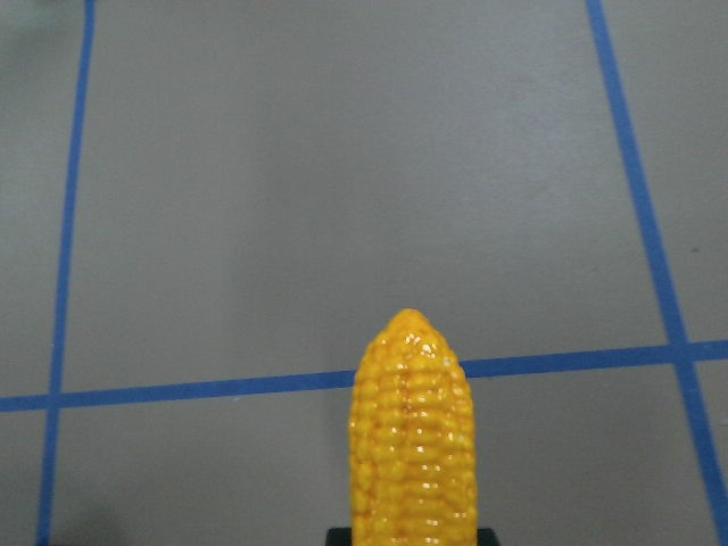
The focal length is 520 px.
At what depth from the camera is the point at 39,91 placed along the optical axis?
0.440 metres

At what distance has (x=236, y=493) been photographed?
1.039ft

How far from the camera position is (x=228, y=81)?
0.401m

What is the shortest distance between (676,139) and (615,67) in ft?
0.203

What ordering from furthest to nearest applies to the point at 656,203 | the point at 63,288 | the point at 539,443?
the point at 63,288
the point at 656,203
the point at 539,443

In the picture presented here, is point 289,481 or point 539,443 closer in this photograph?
point 539,443

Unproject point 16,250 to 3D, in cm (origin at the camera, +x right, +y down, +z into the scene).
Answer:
(-26.6, -1.6, 40.0)

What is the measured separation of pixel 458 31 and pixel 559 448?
283 mm

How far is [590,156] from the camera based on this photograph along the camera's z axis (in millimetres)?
327

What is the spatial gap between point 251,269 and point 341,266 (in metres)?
0.063

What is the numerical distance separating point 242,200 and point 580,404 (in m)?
0.252

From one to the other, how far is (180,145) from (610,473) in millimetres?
356

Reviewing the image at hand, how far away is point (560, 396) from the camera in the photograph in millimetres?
294

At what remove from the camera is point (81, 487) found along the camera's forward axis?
33.8 cm

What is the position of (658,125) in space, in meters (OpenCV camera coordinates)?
(0.182, -0.090, 0.324)

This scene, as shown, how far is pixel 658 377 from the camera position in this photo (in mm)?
286

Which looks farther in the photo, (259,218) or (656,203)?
(259,218)

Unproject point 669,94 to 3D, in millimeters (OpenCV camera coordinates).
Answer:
(191, -110, 327)

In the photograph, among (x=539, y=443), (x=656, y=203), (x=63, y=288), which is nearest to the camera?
(x=539, y=443)

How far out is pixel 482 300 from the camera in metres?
0.317

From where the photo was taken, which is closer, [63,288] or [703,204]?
[703,204]

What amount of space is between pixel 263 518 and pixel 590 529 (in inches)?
7.17

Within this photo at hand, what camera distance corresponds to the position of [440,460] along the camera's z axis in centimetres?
13.4
